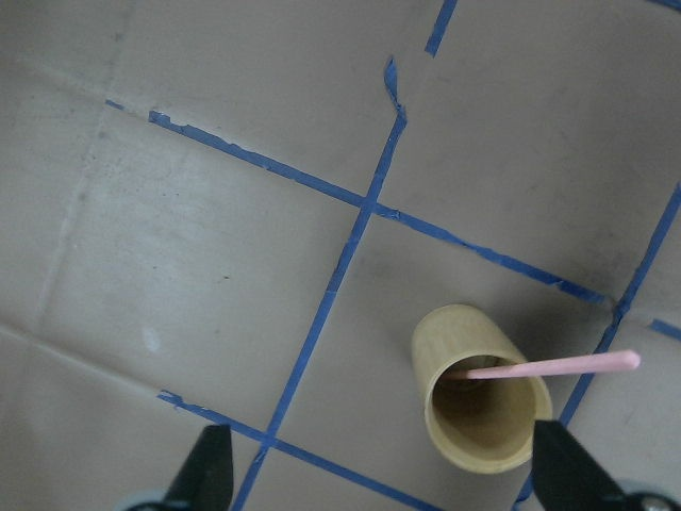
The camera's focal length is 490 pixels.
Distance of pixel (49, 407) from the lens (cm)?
Depth: 47.9 cm.
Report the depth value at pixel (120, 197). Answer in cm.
44.6 cm from the camera.
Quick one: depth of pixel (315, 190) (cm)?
Maybe 43.2 cm.
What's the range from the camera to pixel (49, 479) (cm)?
It's about 48.9 cm away.
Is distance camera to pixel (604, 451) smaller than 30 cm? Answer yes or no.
No
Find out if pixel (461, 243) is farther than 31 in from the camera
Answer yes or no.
No
